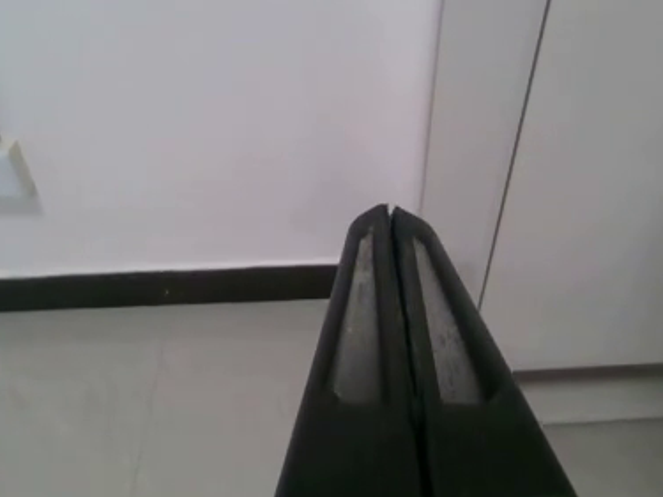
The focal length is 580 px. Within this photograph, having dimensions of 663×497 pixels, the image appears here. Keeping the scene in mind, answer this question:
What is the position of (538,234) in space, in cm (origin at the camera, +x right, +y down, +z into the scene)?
(16.3, -1.1, 45.3)

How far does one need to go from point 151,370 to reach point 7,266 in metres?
0.22

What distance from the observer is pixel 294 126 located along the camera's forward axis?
2.064ft

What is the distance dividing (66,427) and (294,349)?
0.895 ft

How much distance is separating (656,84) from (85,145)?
0.54 m

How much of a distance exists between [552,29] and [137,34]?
390 millimetres

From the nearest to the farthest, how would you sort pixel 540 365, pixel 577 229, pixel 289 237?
pixel 577 229, pixel 540 365, pixel 289 237

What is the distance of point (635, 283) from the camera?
0.51 metres

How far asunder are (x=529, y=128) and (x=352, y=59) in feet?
0.83

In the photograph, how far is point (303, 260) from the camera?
746 millimetres

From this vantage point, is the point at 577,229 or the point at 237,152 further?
the point at 237,152

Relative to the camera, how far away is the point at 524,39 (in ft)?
1.17

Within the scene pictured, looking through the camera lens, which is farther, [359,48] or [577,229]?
[359,48]

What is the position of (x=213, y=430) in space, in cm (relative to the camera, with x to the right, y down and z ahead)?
(-13.3, 20.5, 65.3)

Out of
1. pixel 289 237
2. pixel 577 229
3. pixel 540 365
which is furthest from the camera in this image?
pixel 289 237

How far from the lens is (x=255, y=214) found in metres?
0.70

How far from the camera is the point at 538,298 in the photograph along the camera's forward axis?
0.50 m

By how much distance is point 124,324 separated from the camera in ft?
2.46

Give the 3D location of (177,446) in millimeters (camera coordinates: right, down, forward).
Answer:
(-170, 218, 639)

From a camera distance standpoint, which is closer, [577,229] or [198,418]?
[577,229]

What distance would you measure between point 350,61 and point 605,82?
280mm

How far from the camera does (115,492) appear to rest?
1.983 ft

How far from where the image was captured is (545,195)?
42.7 centimetres
